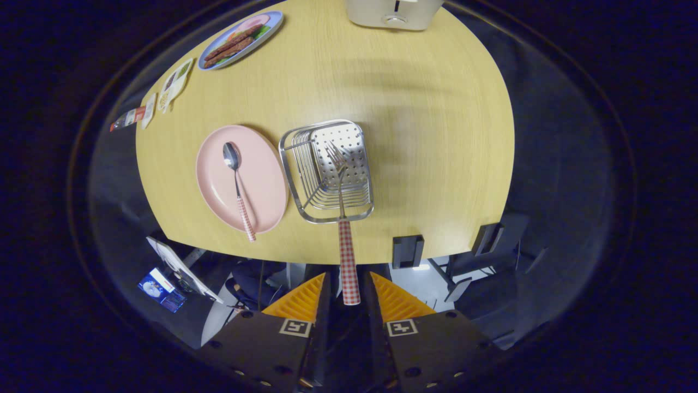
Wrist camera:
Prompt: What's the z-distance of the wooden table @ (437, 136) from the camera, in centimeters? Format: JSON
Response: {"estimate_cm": 21.3}

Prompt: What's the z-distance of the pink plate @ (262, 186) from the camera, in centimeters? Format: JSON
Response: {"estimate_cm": 26.0}

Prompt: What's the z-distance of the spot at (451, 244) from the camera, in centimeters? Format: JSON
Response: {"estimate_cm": 29.4}

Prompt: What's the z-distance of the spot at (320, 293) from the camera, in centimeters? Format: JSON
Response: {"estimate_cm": 9.9}

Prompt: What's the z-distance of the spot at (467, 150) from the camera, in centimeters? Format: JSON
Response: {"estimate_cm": 21.7}

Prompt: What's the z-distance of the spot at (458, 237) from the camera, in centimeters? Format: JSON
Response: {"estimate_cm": 28.7}

